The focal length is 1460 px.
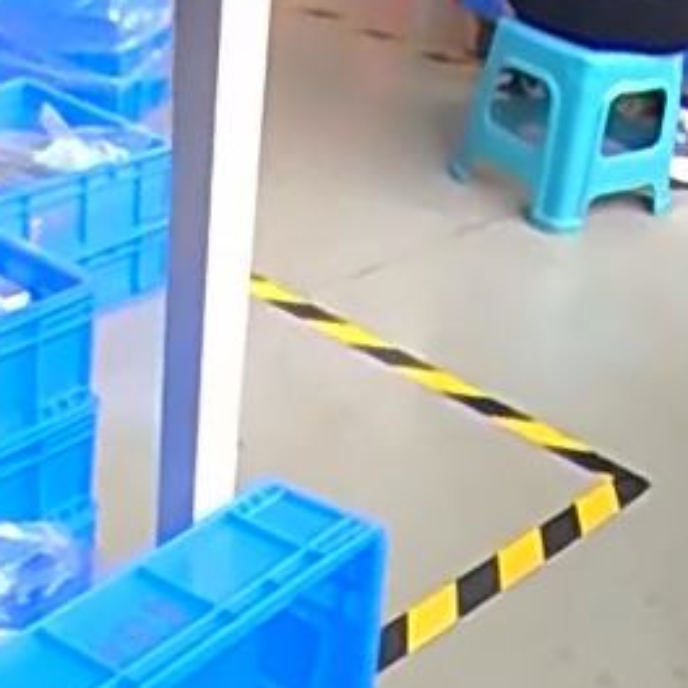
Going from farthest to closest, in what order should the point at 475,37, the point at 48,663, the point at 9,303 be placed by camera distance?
1. the point at 475,37
2. the point at 9,303
3. the point at 48,663

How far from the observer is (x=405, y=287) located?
2075 millimetres

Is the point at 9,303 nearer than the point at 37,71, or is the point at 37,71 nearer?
the point at 9,303

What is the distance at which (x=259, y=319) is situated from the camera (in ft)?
6.147

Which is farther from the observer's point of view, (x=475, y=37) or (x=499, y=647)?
(x=475, y=37)

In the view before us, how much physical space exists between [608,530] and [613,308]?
2.489 feet

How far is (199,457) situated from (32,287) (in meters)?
0.176

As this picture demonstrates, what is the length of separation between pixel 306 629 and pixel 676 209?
1.477 metres

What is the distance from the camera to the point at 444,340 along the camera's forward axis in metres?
2.147

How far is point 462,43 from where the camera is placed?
2828 millimetres

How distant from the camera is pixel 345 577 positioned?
42.69 inches

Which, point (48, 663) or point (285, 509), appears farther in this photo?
point (285, 509)

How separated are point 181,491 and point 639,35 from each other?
1.381 meters

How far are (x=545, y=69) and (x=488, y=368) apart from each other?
45.4cm

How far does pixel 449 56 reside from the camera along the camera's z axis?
2.894 metres

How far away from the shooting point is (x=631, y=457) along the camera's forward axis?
5.585 feet

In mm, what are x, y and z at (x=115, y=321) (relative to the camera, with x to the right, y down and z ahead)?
(-280, -26, 1804)

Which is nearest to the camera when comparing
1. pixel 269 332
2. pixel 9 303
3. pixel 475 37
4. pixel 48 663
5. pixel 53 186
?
pixel 48 663

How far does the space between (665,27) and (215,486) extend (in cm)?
133.8

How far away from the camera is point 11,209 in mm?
1652

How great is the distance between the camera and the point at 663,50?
2.200m

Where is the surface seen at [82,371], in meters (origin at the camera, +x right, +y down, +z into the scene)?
(-0.196, 0.021, 1.101)

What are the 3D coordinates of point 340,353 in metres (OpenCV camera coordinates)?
(-0.005, 0.012, 1.825)
